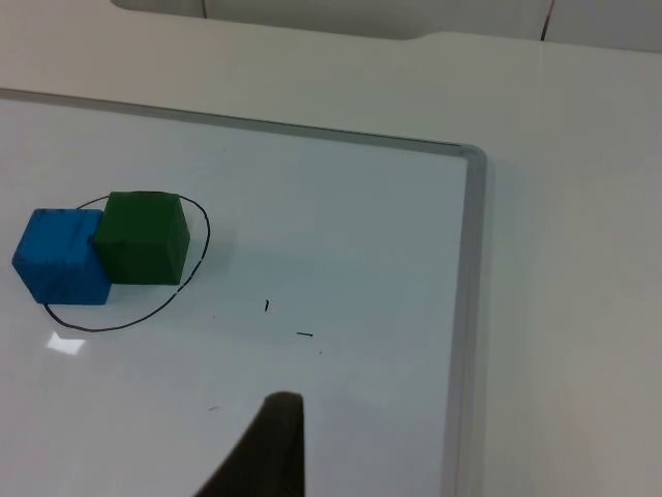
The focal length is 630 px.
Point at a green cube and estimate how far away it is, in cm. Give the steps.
Location: (141, 238)
Edge pixels: (141, 192), (141, 283)
Span in pixels = 283 - 192 = 91 px
Actual span ~ 6.6 cm
Distance from the camera = focal length * actual span / span in pixels = 630 * 6.6 / 91 = 45.7 cm
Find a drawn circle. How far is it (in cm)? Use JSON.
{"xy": [58, 320], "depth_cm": 44.8}
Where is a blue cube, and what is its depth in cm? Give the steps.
Location: (56, 263)
Edge pixels: (61, 209), (61, 303)
Span in pixels = 303 - 209 = 94 px
Actual span ~ 6.7 cm
Distance from the camera = focal length * actual span / span in pixels = 630 * 6.7 / 94 = 44.9 cm
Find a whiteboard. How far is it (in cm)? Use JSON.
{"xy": [353, 230], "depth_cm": 50.5}
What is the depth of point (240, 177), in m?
0.545
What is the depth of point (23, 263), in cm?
41.5
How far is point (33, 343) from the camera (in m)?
0.438
